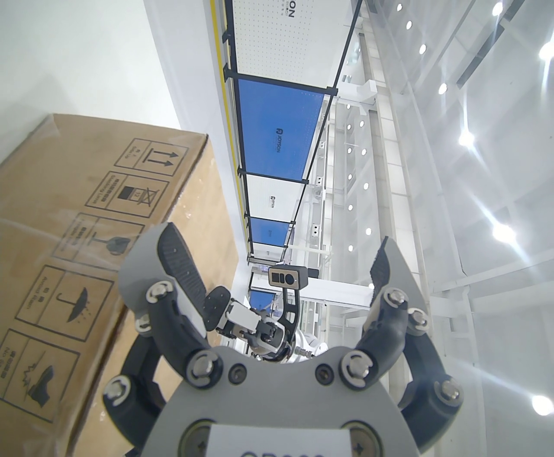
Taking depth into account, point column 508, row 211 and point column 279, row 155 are 529.4 cm apart.
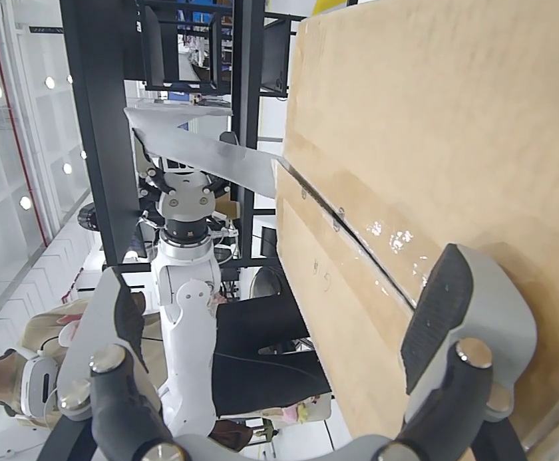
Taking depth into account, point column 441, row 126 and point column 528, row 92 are 3.5 cm apart.
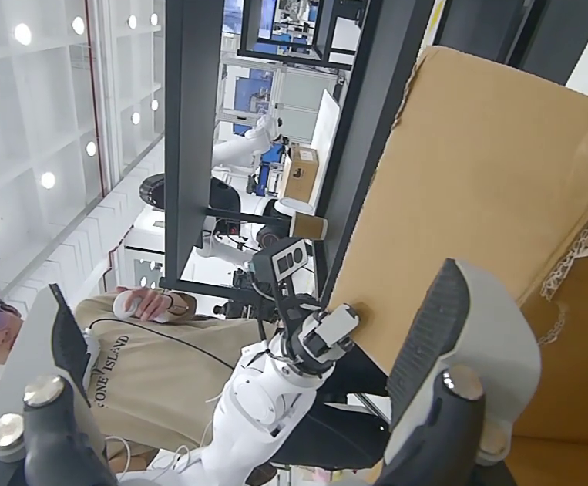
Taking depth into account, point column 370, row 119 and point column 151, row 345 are 65.3 cm apart.
